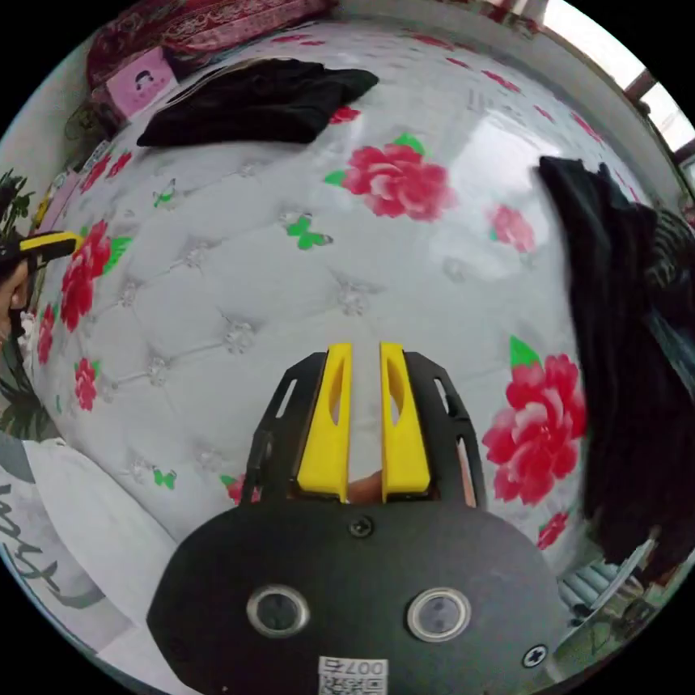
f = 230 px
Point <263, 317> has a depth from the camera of 25.2 cm.
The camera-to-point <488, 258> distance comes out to 26.1 cm.
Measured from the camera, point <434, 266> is 25.8 cm away.
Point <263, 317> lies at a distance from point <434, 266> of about 21.5 cm.
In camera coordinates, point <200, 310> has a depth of 25.2 cm.
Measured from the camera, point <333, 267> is 25.8 cm away.
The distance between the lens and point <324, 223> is 26.3 cm.
